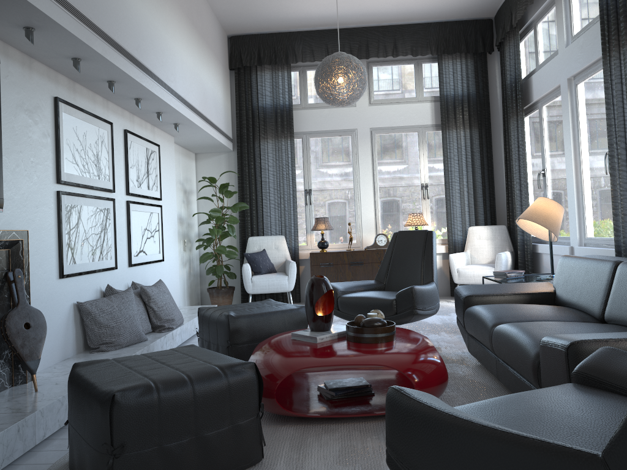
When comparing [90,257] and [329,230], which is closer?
[90,257]

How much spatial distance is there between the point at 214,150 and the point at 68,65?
337 cm

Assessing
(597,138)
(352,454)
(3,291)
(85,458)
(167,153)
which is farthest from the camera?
(167,153)

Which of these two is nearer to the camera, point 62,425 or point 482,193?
point 62,425

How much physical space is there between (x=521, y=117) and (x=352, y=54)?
209 centimetres

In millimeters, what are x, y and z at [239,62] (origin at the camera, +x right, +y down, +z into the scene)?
(-907, -1835, 6612)

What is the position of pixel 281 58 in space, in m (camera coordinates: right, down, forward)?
(-0.39, -1.87, 6.54)

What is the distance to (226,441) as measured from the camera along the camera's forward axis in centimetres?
188

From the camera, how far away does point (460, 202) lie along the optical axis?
21.2ft

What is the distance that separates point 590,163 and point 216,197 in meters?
4.15

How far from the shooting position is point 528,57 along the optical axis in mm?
5863

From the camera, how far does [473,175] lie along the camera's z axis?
6.45 metres

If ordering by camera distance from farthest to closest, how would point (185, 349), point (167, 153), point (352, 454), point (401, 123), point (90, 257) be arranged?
point (401, 123)
point (167, 153)
point (90, 257)
point (185, 349)
point (352, 454)

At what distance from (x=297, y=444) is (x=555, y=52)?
447cm

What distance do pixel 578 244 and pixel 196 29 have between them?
4001 millimetres

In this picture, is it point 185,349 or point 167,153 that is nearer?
point 185,349

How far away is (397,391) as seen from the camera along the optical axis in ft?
4.32

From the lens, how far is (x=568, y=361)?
1822 millimetres

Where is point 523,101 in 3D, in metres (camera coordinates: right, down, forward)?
(2.29, -1.22, 5.90)

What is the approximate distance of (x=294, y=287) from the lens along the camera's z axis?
6521 mm

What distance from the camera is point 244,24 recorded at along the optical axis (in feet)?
20.9

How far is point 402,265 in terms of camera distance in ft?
14.3

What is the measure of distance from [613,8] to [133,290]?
13.0 ft
